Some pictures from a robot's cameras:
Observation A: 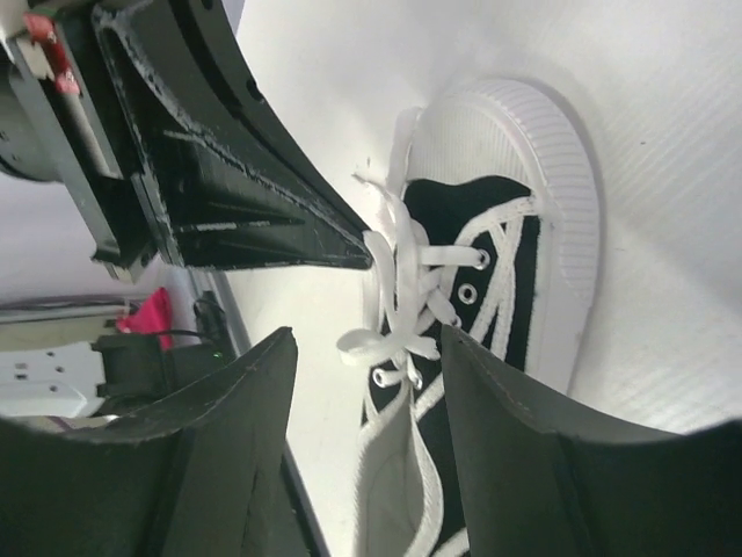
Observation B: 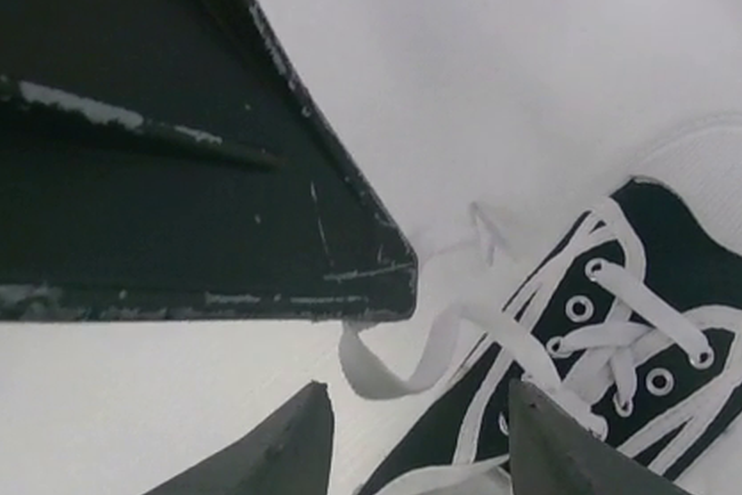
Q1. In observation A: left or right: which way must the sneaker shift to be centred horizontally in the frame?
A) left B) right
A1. A

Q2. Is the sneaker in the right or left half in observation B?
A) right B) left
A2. A

